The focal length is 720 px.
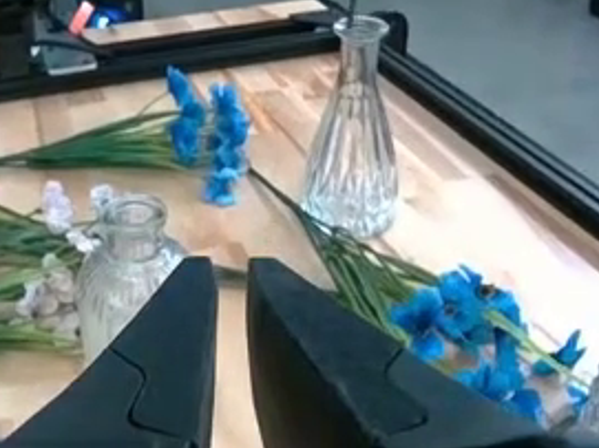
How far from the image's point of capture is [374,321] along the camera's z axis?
0.386 metres

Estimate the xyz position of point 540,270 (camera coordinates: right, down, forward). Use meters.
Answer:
(0.143, 0.027, 0.468)

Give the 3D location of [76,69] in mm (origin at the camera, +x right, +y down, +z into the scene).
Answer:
(-195, -135, 593)

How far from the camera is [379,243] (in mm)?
470

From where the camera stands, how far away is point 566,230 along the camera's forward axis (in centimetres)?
50.2

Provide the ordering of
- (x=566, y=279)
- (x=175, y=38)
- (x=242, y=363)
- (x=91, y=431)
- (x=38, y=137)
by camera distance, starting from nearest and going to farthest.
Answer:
(x=91, y=431), (x=242, y=363), (x=566, y=279), (x=38, y=137), (x=175, y=38)

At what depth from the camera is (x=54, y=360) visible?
374 mm

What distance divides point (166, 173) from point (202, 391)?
462 millimetres

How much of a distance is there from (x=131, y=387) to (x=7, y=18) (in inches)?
22.06

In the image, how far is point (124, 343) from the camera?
74 mm

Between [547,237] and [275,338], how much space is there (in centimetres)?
43.8

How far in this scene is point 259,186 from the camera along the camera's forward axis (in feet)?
1.659

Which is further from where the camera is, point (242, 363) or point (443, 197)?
point (443, 197)

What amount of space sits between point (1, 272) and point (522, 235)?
33.1 cm

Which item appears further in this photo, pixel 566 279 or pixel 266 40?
pixel 266 40

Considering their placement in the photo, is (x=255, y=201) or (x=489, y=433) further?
(x=255, y=201)

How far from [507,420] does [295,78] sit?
0.584 m

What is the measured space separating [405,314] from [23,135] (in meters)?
0.356

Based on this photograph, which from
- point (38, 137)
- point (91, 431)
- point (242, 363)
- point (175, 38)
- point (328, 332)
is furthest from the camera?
point (175, 38)

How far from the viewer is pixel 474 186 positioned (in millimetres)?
535

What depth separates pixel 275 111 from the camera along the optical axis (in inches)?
23.07

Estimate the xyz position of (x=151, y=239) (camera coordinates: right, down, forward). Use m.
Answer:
(-0.062, 0.007, 0.294)

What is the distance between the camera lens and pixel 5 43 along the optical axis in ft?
1.819
